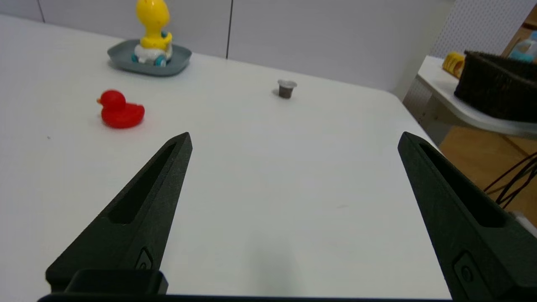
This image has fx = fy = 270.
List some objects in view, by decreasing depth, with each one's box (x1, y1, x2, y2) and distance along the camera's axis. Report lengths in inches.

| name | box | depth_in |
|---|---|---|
| yellow can | [442, 52, 465, 78] | 36.0 |
| black basket | [454, 51, 537, 122] | 24.1 |
| gray plate | [107, 39, 192, 76] | 19.7 |
| small metallic cup | [278, 79, 297, 99] | 19.2 |
| yellow duck toy | [132, 0, 172, 67] | 18.9 |
| red rubber duck | [97, 90, 145, 128] | 13.2 |

